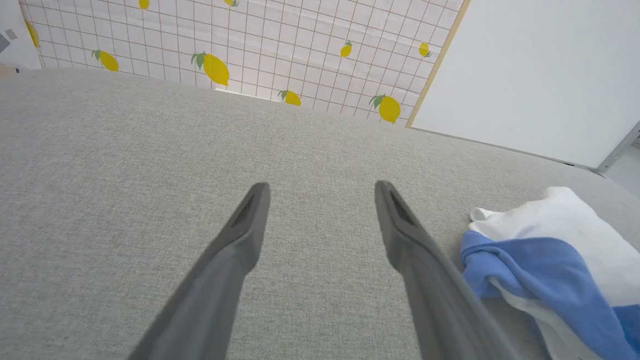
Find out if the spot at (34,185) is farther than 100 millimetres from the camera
yes
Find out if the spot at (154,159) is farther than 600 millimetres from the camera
no
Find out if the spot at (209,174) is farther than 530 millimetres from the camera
no
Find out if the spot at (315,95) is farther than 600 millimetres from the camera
yes
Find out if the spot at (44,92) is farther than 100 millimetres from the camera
yes
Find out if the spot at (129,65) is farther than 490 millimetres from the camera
yes
